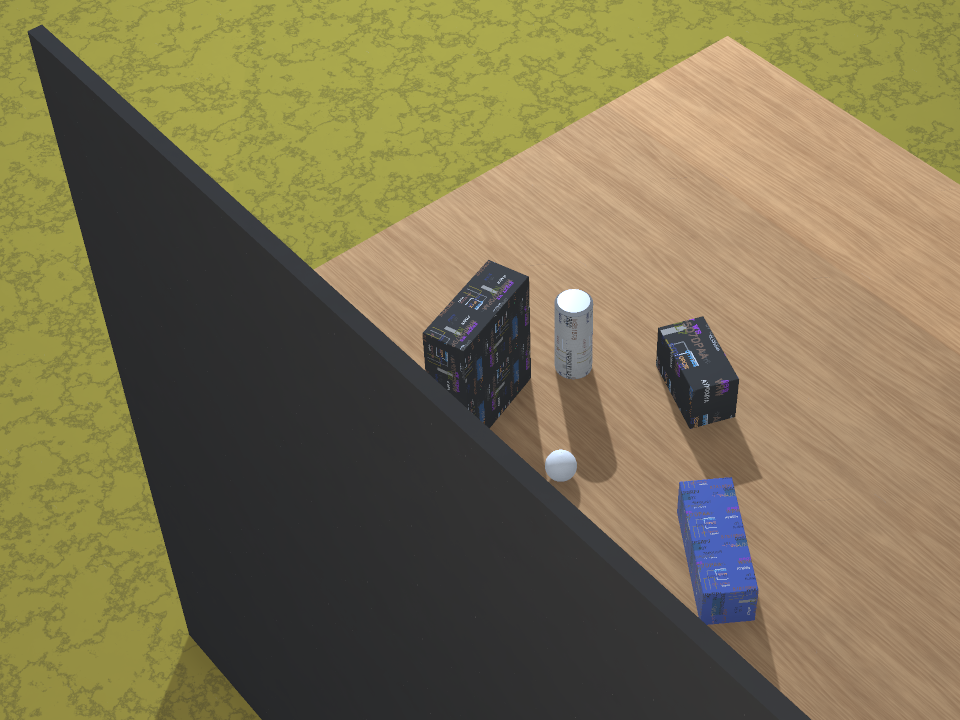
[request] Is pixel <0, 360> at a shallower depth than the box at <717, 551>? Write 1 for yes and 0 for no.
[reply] 0
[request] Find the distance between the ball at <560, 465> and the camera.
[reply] That's 2.37 m.
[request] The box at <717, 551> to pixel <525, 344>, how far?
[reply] Roughly 0.42 m.
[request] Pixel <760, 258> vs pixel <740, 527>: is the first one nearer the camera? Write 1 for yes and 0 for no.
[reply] 0
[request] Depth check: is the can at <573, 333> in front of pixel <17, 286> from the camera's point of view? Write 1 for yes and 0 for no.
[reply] 1
